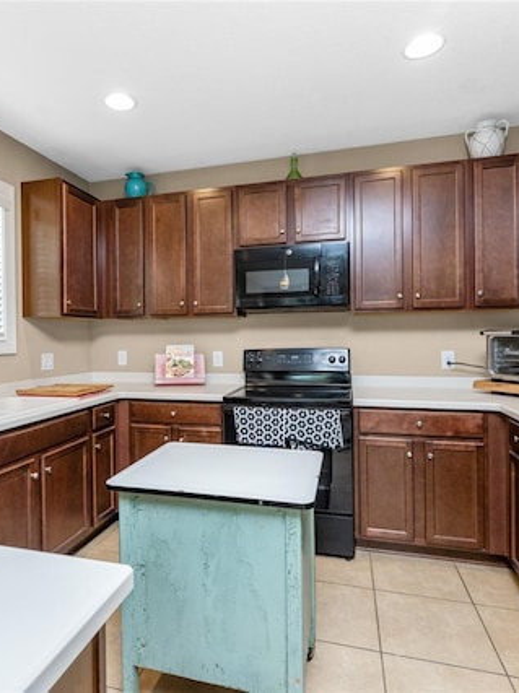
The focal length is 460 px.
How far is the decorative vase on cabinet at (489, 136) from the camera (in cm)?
274.6
